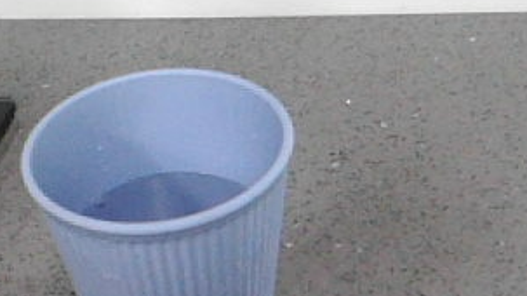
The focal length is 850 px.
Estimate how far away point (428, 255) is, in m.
0.360
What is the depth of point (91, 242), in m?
0.237
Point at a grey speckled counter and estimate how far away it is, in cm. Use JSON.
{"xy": [470, 211], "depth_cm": 37.7}
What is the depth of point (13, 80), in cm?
50.7
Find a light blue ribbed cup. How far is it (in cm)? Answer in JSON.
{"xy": [166, 235], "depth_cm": 22.7}
